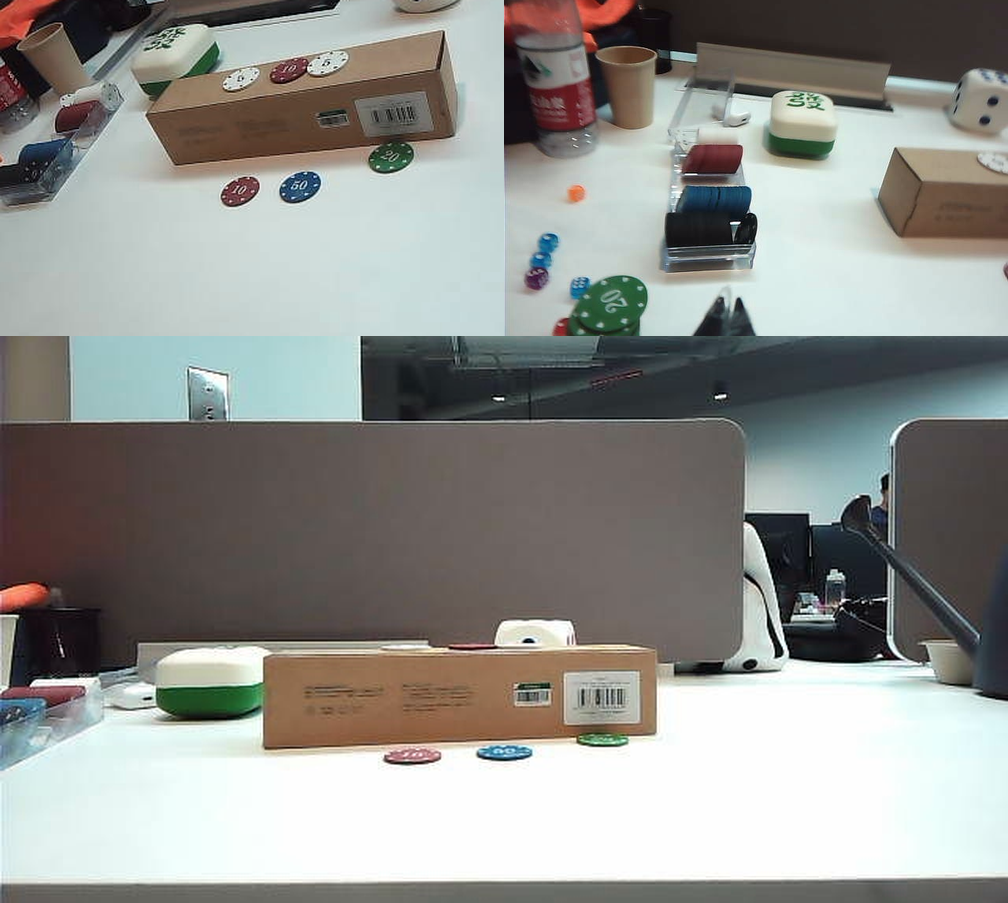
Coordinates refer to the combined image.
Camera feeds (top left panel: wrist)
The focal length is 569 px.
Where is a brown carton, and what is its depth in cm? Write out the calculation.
Location: (301, 100)
Endpoints: (293, 58), (310, 151)
Size in pixels = sqrt((310 - 293)^2 + (151 - 58)^2) = 95 px
Actual size ≈ 8.8 cm
Distance from the camera = focal length * actual size / size in pixels = 569 * 8.8 / 95 = 52.7 cm
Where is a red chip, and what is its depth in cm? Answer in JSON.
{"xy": [238, 192], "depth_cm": 52.9}
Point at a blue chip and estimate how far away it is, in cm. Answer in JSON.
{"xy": [301, 185], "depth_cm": 50.2}
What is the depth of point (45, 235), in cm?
60.0
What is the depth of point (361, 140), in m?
0.510
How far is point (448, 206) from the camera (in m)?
0.421
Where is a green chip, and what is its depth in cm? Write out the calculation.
Location: (391, 156)
Endpoints: (369, 158), (414, 158)
Size in pixels = 414 - 369 = 45 px
Actual size ≈ 3.8 cm
Distance from the camera = focal length * actual size / size in pixels = 569 * 3.8 / 45 = 48.0 cm
